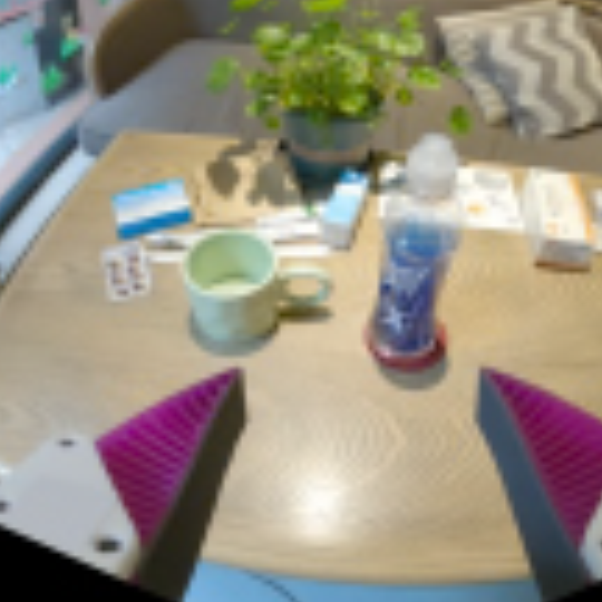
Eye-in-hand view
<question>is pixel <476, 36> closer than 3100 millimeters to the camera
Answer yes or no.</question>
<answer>Yes.</answer>
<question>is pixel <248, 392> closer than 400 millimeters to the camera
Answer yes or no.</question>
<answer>No.</answer>
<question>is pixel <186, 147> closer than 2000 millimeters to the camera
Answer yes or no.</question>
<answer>Yes.</answer>
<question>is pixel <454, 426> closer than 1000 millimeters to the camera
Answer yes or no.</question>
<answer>Yes.</answer>
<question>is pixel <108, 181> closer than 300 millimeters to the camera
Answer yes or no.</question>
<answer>No.</answer>
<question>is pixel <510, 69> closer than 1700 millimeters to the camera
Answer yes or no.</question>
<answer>Yes.</answer>
